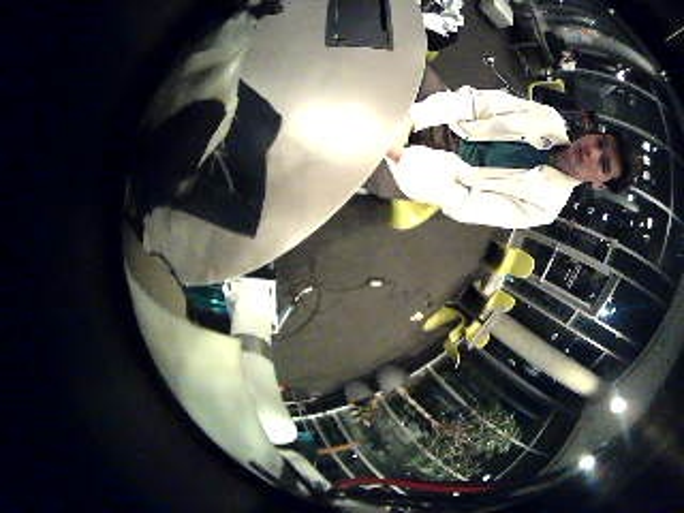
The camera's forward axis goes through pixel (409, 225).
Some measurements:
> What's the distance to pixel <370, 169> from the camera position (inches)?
11.3 inches.
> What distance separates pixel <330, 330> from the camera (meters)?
1.269 meters.
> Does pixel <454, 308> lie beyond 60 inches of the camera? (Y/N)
Y.
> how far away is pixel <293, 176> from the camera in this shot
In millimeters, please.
213 millimeters.
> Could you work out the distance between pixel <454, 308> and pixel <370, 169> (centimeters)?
278.9 centimeters.
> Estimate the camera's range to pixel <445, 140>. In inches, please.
22.0 inches.
